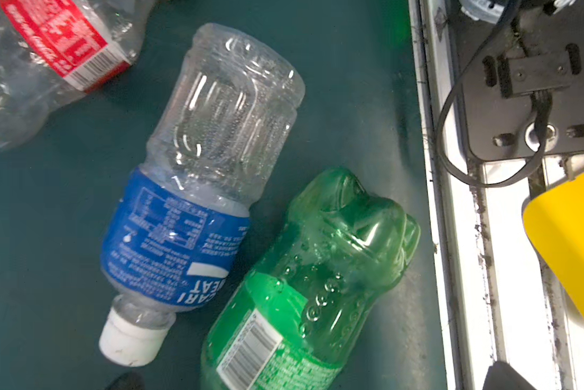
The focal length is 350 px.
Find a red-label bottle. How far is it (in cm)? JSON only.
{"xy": [49, 45], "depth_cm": 18.9}
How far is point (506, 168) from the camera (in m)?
0.192
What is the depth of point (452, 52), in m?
0.201
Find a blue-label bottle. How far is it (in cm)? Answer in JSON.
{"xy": [186, 215], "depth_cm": 16.0}
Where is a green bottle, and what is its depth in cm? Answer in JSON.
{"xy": [302, 298], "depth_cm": 14.7}
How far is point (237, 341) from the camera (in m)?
0.150
